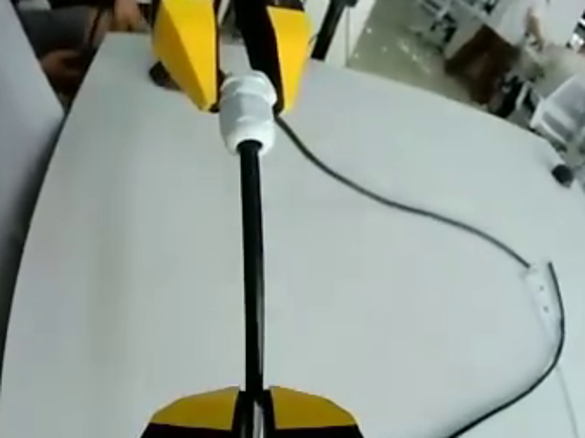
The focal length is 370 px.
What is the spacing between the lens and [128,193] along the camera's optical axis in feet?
1.019

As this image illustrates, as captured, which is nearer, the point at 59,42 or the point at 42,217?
the point at 42,217

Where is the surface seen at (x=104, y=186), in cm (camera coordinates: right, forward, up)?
(-17.1, 30.5, 3.0)

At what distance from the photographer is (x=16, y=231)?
10.24 inches

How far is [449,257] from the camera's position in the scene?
40.5 centimetres

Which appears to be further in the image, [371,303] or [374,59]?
[374,59]

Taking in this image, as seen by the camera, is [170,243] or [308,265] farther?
[308,265]

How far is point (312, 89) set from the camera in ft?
1.791

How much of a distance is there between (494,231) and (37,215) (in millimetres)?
557

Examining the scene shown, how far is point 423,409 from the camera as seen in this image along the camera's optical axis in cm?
27.2

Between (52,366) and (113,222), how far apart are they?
0.437 feet

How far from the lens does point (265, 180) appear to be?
14.92 inches

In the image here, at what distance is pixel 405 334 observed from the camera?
0.315 meters

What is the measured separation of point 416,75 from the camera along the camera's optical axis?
2.982m

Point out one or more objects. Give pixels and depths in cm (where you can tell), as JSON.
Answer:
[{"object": "cable", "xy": [251, 269]}, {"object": "gland", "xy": [246, 113], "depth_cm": 11.4}]

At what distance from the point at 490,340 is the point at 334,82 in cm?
45.7

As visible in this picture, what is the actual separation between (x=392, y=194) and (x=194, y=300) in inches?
10.83

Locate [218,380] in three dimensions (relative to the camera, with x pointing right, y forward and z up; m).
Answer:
(-0.049, 0.237, -0.113)
